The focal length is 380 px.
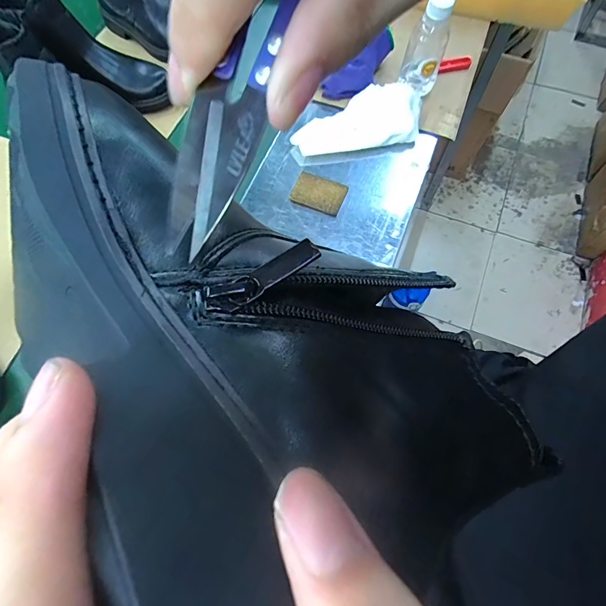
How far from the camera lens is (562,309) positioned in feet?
4.112

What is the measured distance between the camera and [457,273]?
129.3 cm

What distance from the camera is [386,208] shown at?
0.546m

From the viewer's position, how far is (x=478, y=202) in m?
1.411

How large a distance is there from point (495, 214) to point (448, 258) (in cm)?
28.7

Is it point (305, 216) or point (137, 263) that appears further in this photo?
point (305, 216)

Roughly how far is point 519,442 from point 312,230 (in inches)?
16.32

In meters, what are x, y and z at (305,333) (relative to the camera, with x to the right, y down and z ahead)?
(0.001, 0.009, 0.113)

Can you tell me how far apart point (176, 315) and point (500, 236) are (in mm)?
1466

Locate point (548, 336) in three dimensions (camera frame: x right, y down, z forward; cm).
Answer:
(78.1, 10.5, 121.6)

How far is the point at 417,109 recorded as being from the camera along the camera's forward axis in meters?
0.578

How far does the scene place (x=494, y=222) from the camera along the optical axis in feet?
4.532

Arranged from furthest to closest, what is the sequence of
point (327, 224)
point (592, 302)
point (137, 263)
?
point (592, 302) → point (327, 224) → point (137, 263)

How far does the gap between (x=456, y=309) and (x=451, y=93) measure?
75.6cm

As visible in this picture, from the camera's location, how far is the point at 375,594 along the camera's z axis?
5.8 cm

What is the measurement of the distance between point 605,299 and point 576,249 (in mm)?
234

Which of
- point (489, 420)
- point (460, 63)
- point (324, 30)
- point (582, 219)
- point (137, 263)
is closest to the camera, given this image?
point (324, 30)

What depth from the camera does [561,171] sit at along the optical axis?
144.8 centimetres

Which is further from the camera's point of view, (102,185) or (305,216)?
(305,216)

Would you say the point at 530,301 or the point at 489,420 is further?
the point at 530,301

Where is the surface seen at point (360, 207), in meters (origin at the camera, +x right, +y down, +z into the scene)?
(0.080, -0.133, 0.533)

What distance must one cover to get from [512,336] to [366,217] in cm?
92.8

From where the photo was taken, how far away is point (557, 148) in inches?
59.46
